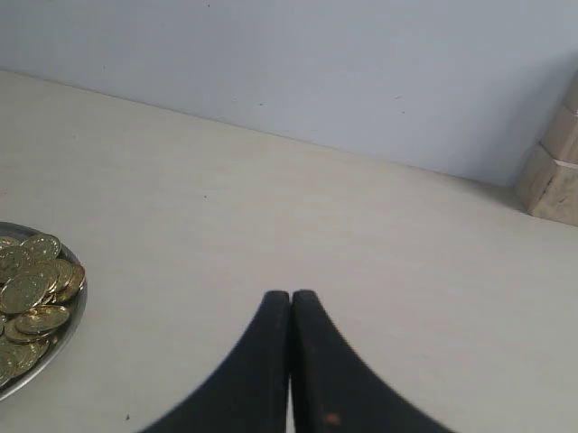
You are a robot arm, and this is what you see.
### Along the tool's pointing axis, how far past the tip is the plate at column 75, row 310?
about 17.3 cm

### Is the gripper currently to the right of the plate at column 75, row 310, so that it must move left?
yes

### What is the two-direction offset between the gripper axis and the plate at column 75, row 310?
left by 15.1 cm; down by 11.4 cm

